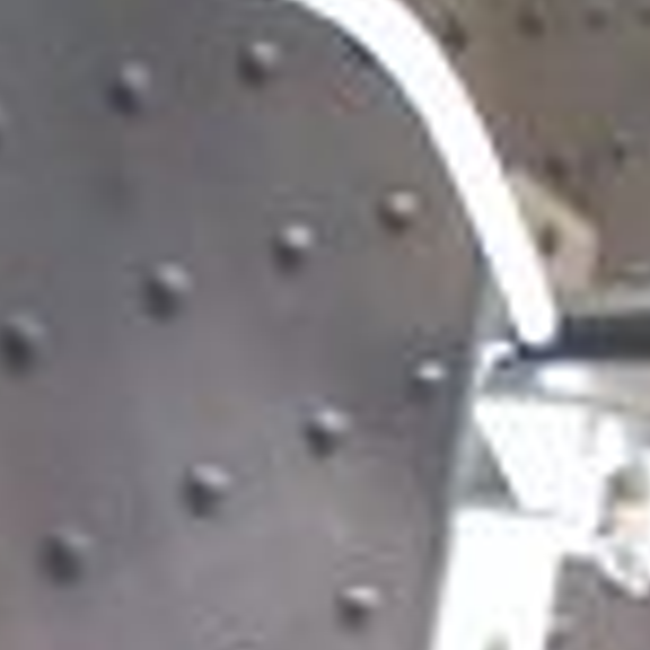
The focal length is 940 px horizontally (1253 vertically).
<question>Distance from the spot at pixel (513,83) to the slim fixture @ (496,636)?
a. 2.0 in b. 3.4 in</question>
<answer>b</answer>
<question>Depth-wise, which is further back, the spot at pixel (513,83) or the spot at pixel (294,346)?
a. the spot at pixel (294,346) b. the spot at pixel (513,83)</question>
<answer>b</answer>
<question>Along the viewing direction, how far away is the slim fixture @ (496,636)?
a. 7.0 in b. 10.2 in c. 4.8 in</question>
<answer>a</answer>
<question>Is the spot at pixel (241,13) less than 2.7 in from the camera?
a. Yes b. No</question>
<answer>b</answer>
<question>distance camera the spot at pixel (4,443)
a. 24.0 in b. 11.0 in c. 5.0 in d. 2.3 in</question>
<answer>c</answer>
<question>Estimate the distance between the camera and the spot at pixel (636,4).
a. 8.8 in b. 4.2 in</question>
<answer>a</answer>
